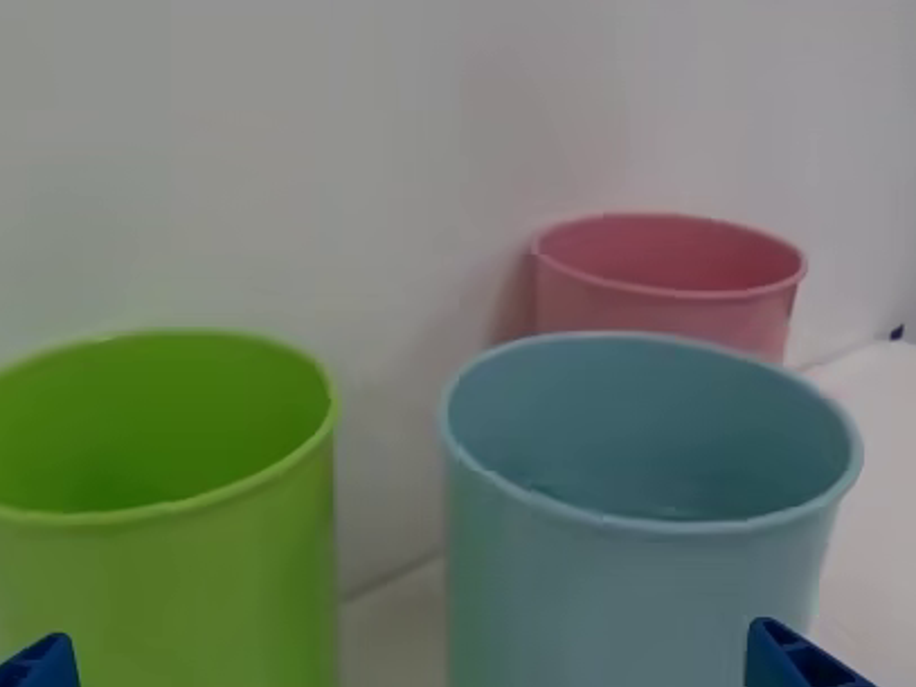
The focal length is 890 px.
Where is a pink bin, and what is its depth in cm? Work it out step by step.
Location: (635, 291)
Opposite edges: (534, 264), (796, 296)
Span in pixels = √((796 - 534)² + (296 - 264)²) = 264 px
True span ≈ 15.1 cm
Depth = focal length · true span / span in pixels = 890 · 15.1 / 264 = 50.9 cm
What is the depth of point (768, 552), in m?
0.301
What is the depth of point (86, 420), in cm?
43.1
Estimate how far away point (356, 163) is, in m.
0.484
